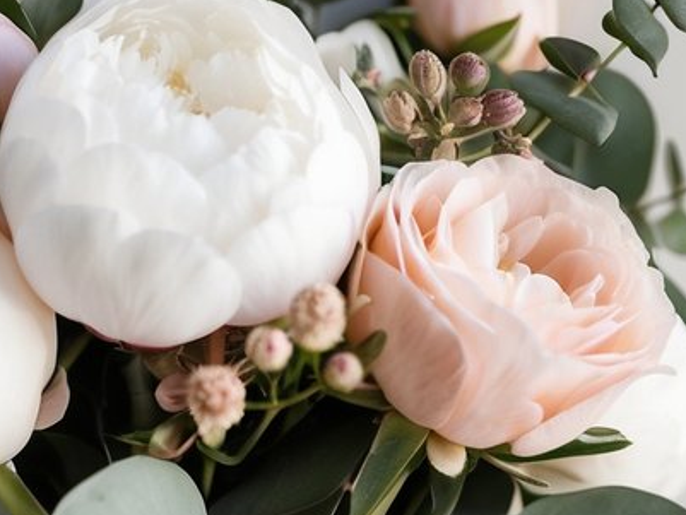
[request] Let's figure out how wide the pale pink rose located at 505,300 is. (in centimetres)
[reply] 7.1 cm
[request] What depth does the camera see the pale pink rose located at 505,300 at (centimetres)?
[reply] 58.3 cm
